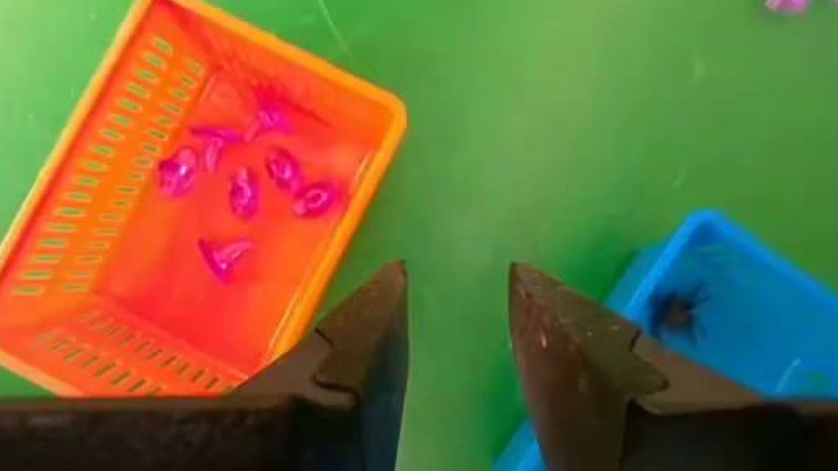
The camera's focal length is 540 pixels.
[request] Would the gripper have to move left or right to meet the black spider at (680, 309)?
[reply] right
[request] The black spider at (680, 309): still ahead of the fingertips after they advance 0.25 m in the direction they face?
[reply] No
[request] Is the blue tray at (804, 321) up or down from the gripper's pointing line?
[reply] down
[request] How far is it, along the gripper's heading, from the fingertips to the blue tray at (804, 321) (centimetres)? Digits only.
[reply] 8.5
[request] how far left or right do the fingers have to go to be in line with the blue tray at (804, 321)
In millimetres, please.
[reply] 147 right
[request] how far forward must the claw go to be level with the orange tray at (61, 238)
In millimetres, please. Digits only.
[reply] 97
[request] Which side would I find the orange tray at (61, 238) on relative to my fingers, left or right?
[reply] left
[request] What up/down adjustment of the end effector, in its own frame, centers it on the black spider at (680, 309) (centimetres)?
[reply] 7.9 down
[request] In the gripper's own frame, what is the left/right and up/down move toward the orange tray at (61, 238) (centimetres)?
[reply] 15.1 left, then 3.5 down
